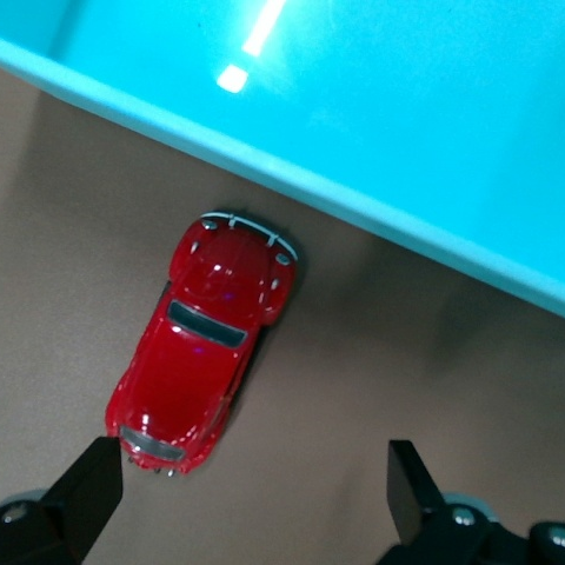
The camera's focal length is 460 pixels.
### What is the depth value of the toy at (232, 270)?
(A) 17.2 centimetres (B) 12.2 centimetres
(A)

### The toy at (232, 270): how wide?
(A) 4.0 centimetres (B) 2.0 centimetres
(A)

